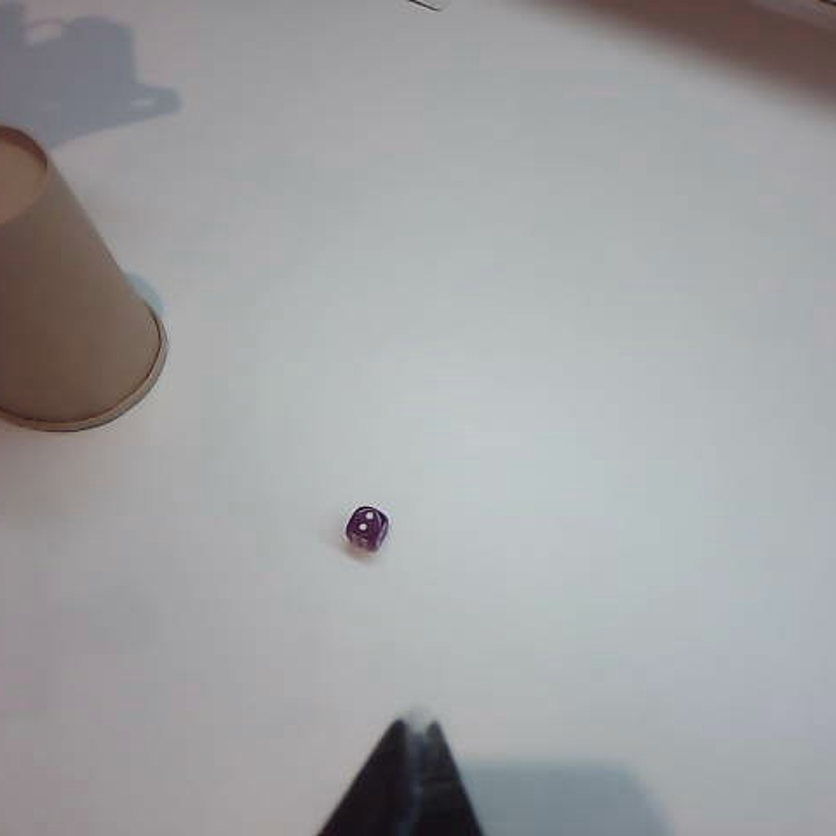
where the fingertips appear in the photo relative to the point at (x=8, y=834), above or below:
above
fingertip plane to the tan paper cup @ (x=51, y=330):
0.189 m
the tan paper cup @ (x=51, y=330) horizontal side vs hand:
left
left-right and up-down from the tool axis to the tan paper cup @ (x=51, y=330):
0.149 m left, 0.039 m down
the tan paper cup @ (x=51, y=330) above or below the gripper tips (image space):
above
